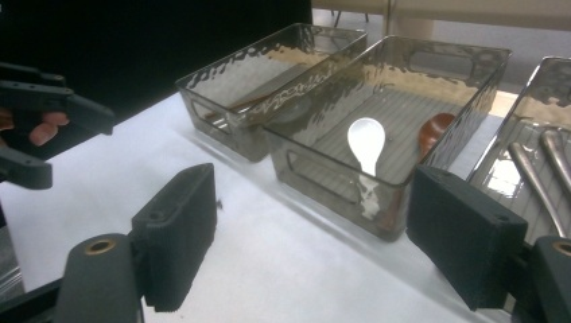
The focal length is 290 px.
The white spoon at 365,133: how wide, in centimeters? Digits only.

4.0

